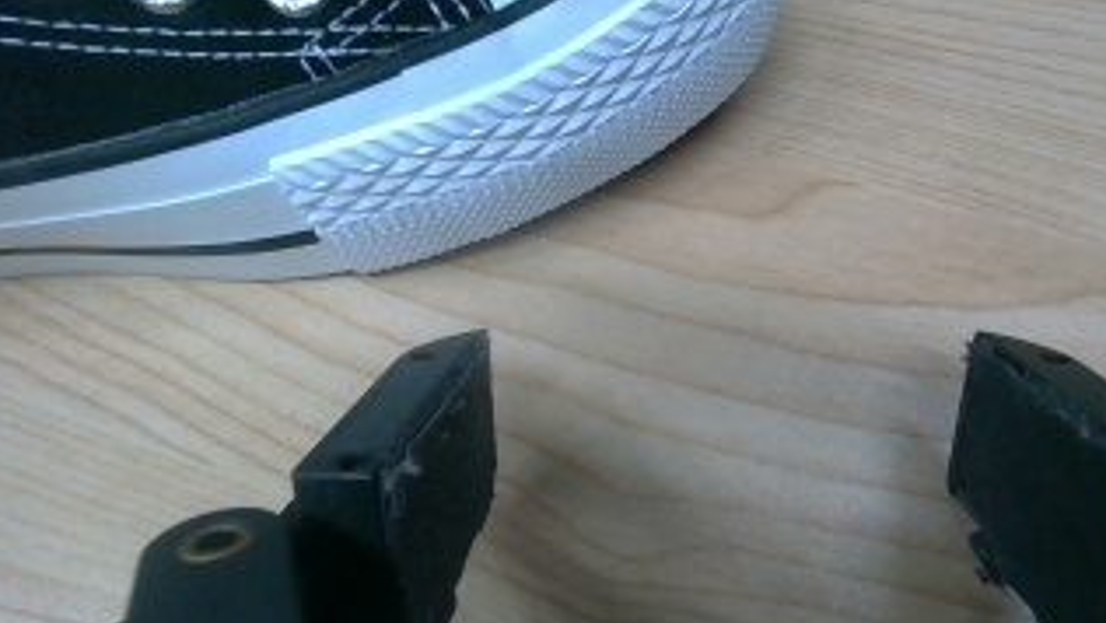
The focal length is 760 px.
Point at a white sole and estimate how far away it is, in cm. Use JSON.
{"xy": [397, 173], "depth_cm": 11.0}
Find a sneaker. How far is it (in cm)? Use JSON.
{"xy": [215, 103], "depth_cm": 10.6}
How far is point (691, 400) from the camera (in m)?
0.117
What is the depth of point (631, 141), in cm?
12.0
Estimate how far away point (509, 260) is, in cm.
13.3
